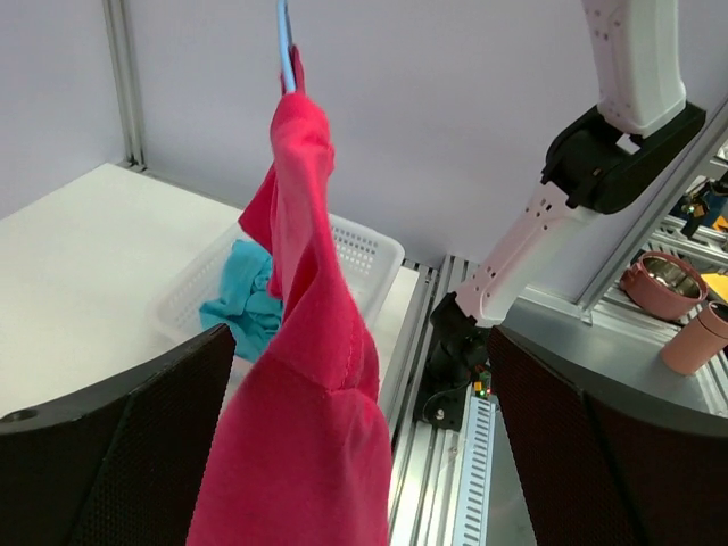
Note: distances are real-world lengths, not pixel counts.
Tell me the distance between pixel <471, 505> and pixel <595, 406>. Answer: 547 mm
Range to pixel <593, 361>? Answer: 790 mm
What's the z-distance of pixel <595, 406> from the camera? Answer: 81 mm
